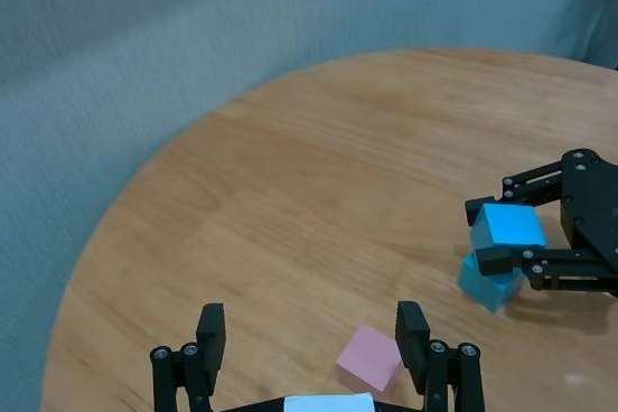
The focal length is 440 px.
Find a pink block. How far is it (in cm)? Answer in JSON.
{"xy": [368, 364], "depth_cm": 25.0}
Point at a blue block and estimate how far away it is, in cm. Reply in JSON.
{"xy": [503, 224], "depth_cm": 25.7}
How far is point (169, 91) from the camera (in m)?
0.453
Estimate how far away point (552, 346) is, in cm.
26.9
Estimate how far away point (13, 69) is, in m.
0.351
